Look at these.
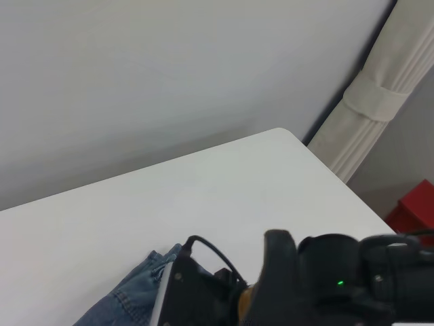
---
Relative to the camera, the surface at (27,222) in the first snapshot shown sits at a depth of 62.5 cm.
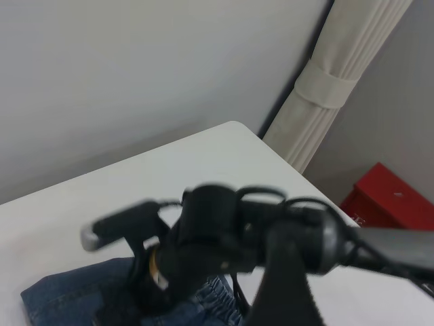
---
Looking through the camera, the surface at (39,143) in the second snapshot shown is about 75.2 cm away.
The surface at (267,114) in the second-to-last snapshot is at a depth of 114.6 cm.
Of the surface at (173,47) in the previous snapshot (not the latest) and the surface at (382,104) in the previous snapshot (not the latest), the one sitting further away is the surface at (382,104) in the previous snapshot (not the latest).
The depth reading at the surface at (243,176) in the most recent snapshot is 89.0 cm.
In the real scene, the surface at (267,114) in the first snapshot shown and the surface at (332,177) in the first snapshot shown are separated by 28.5 cm, point to point.
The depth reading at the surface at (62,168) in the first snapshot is 78.9 cm.
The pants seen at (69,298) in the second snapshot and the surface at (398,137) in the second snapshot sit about 130.0 cm from each other.
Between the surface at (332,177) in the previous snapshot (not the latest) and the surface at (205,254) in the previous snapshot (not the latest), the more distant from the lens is the surface at (332,177) in the previous snapshot (not the latest).
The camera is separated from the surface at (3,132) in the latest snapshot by 67.8 cm.
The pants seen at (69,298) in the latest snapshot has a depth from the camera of 52.6 cm.
